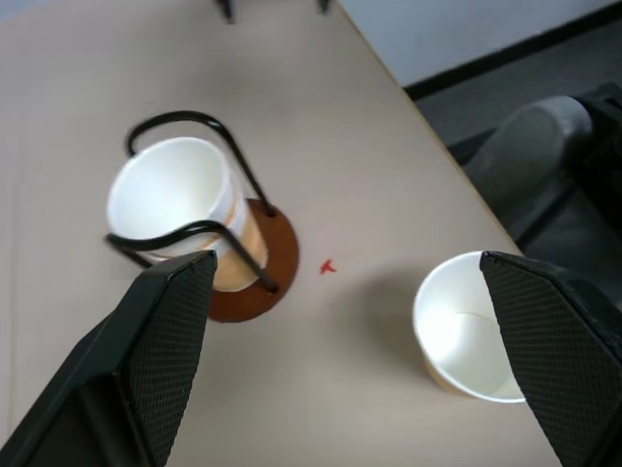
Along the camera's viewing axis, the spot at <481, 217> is 30.7cm out.
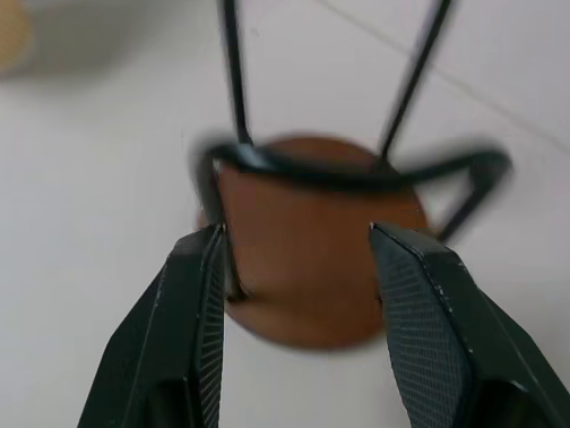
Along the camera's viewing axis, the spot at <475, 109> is 25.0cm out.
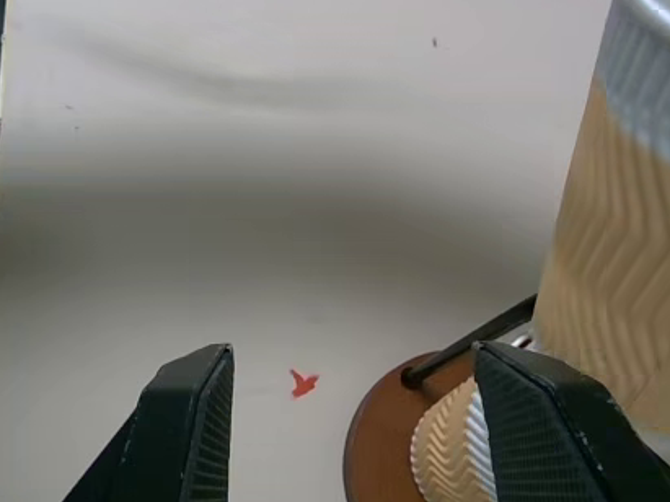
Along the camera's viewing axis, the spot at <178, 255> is 28.6cm out.
